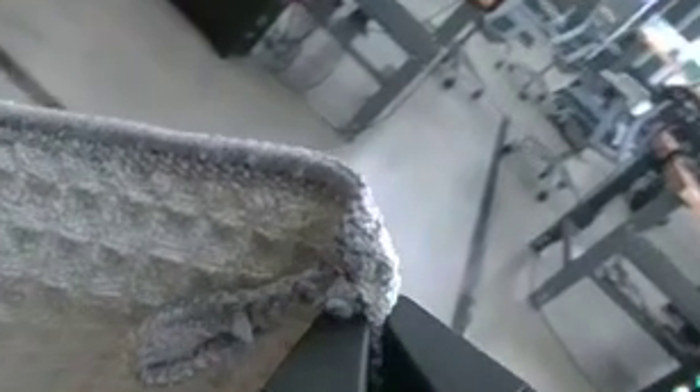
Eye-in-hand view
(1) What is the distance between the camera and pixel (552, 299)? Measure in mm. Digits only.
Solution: 3255
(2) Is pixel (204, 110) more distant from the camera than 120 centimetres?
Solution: Yes.
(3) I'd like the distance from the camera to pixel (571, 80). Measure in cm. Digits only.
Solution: 409.9
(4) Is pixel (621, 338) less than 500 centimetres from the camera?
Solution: Yes.
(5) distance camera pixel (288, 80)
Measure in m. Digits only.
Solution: 3.088
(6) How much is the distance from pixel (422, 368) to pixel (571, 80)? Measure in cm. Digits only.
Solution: 424.0
